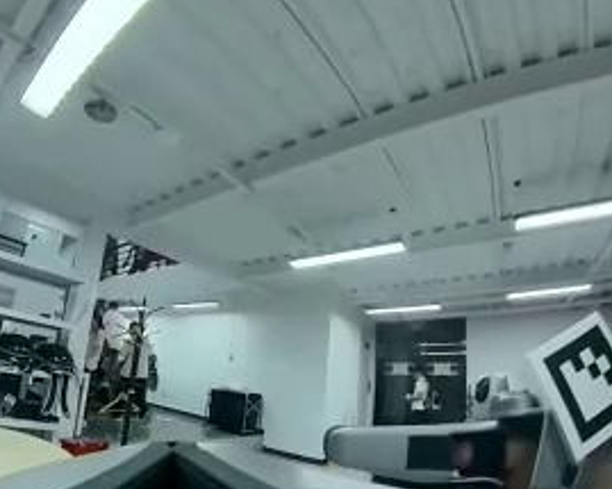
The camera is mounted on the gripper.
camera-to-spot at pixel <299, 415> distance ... 16.7 feet
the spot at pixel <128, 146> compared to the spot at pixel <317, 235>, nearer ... The spot at pixel <128, 146>
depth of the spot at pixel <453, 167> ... 9.4 feet
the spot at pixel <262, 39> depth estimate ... 5.8 feet
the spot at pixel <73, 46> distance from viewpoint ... 3.9 feet
